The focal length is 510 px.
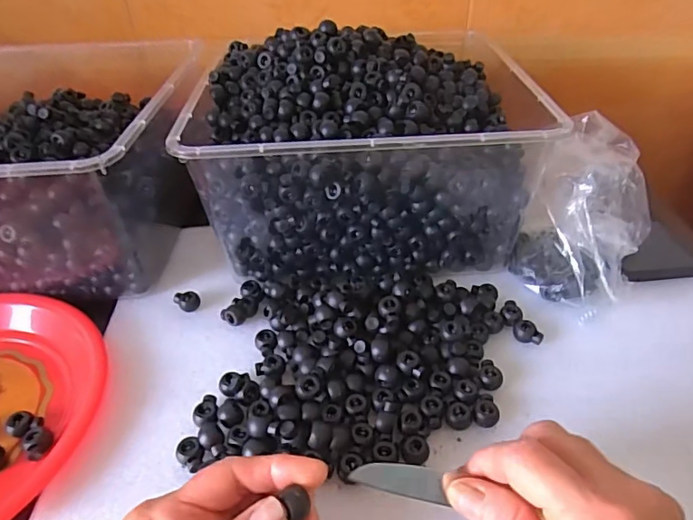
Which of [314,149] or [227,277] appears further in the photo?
[227,277]

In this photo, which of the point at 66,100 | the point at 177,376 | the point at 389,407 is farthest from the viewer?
the point at 66,100

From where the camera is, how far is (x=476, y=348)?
38.5cm

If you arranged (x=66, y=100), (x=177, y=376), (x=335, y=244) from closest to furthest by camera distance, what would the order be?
(x=177, y=376), (x=335, y=244), (x=66, y=100)

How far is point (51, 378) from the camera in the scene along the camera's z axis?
0.392 metres

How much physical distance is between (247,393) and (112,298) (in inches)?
6.90

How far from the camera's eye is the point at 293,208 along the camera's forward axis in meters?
0.406

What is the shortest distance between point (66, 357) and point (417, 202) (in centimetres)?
29.4

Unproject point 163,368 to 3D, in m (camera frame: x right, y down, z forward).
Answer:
(-0.139, 0.082, 0.389)

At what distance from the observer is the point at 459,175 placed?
1.303 ft

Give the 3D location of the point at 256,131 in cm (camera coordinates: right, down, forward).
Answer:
(-7.6, -10.9, 43.3)

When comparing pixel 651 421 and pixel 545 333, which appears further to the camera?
pixel 545 333

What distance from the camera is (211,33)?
2.308 feet

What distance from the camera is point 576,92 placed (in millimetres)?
826

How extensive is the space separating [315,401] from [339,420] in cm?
2.0

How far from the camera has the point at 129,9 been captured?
0.678 meters

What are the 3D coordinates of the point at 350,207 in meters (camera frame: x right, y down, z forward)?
(0.003, -0.041, 0.407)

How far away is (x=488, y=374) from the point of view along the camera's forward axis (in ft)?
1.207

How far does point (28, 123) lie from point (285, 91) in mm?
245

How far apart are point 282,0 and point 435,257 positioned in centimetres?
42.9

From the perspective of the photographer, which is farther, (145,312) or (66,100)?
(66,100)

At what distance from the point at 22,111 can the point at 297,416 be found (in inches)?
15.63

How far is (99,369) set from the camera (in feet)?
1.244
